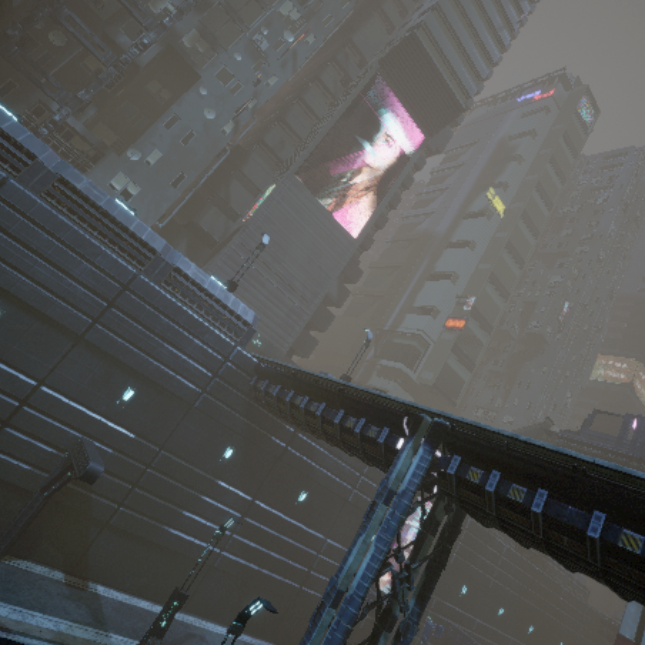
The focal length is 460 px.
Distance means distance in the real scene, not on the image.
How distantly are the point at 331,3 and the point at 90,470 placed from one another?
42099 millimetres

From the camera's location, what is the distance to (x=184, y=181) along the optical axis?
115 feet

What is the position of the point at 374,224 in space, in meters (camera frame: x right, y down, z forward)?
(5.61, -10.40, 46.96)

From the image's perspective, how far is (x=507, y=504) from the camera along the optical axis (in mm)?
11527

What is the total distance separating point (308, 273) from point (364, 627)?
25656 millimetres

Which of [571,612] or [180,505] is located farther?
[571,612]

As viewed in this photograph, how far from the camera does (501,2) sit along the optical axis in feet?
150

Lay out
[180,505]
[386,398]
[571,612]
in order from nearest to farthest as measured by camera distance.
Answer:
[386,398] → [180,505] → [571,612]

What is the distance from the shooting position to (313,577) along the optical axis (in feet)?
93.3

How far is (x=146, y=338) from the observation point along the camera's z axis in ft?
73.5

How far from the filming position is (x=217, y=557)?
25413mm

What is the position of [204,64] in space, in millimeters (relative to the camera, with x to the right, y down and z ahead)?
(-8977, -20038, 35023)

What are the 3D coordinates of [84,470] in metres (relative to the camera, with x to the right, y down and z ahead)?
(-8.61, 5.33, 18.27)

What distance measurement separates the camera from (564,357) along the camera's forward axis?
221 feet

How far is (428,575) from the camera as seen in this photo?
47.6 feet

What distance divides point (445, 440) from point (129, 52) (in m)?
31.8

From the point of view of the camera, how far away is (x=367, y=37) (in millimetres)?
44165

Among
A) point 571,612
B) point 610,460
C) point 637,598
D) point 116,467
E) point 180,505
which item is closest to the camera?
point 637,598

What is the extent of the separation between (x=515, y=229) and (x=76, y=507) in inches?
2411

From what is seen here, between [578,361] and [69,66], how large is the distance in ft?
242

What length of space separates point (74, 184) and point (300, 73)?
42896 millimetres

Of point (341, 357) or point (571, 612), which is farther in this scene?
point (341, 357)
